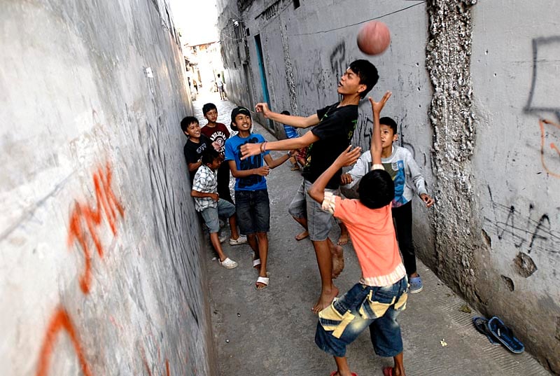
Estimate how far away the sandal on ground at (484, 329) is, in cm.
268.4
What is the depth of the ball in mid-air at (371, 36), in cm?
309.2
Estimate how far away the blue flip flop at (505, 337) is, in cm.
253.7
